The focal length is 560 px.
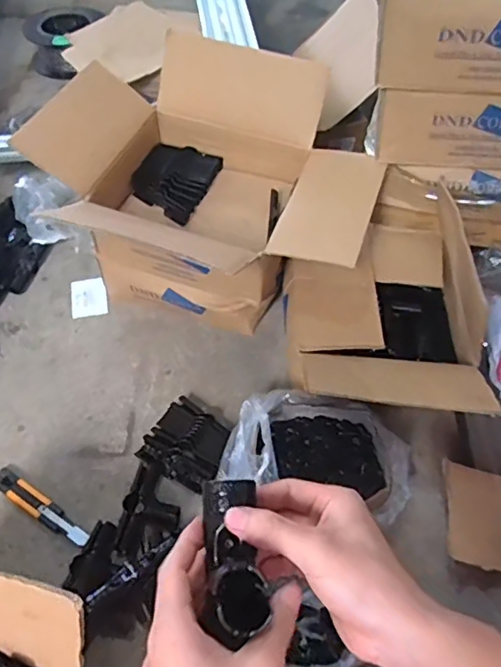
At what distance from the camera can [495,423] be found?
2.943 ft

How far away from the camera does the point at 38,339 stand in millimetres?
1044

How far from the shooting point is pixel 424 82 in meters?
0.791

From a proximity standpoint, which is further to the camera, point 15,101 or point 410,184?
point 15,101

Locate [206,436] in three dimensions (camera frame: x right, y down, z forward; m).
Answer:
(-0.070, 0.163, 0.893)

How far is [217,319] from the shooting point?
41.44 inches

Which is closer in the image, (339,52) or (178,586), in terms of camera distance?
(178,586)

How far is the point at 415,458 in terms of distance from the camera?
0.895 m

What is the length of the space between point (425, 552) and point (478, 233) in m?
0.580

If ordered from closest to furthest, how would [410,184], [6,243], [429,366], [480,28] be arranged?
[480,28], [429,366], [410,184], [6,243]

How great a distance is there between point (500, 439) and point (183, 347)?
0.560 meters

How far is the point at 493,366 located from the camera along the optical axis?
910 mm

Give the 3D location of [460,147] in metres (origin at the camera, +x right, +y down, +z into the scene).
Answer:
(0.330, -0.293, 0.866)

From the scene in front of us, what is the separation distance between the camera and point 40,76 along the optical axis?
4.951ft

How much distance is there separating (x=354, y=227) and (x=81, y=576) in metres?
0.620

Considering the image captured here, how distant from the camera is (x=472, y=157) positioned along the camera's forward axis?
2.881 ft

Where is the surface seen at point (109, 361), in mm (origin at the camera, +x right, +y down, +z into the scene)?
(-254, 50, 1012)

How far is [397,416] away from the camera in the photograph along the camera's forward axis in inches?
35.11

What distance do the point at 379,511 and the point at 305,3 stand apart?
1.754m

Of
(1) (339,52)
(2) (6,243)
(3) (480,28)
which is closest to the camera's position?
(3) (480,28)

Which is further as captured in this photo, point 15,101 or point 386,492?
point 15,101

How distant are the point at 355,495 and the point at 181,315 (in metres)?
0.723

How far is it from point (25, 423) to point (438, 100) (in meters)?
0.828
